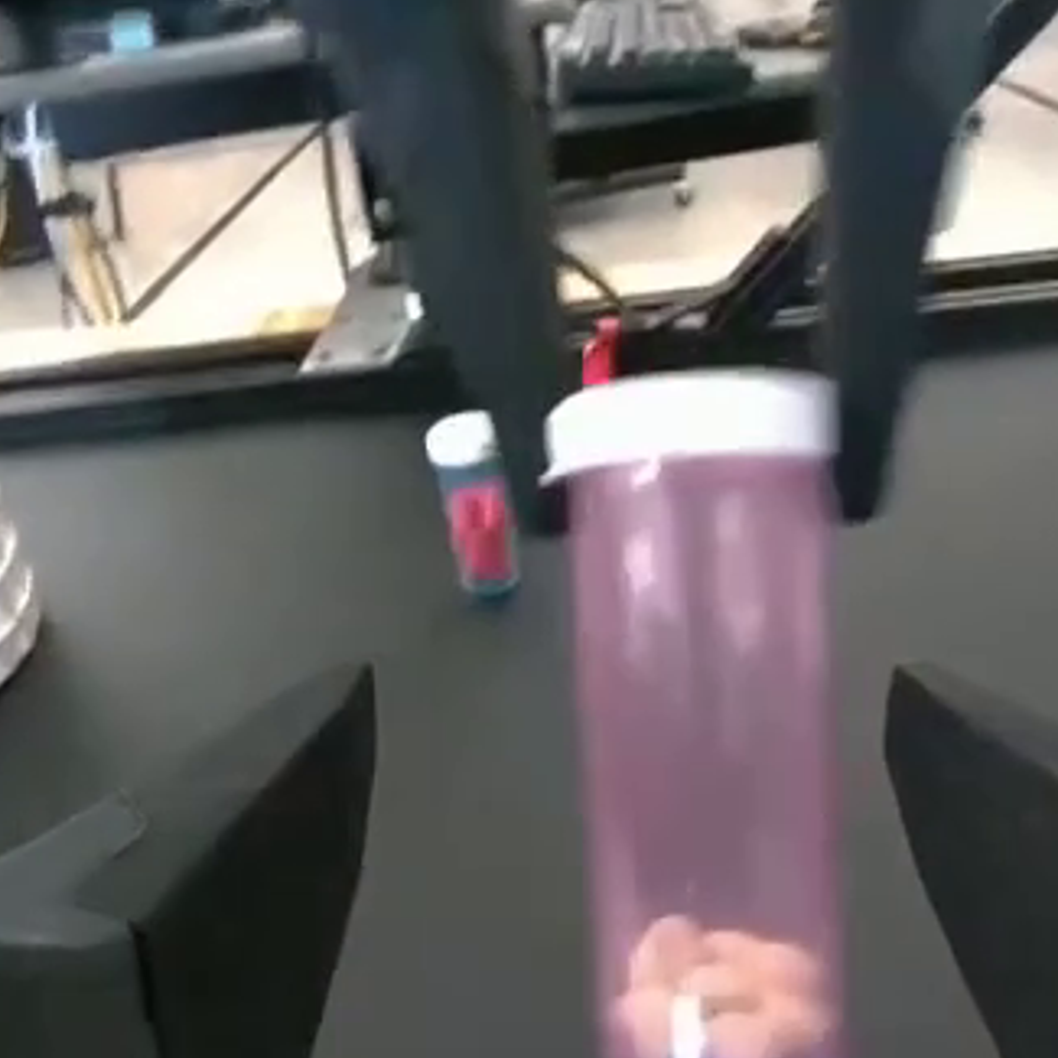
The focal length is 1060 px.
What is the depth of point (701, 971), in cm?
9.6
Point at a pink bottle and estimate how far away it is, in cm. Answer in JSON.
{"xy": [695, 450], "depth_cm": 9.3}
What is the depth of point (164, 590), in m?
0.42
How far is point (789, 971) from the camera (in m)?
0.10
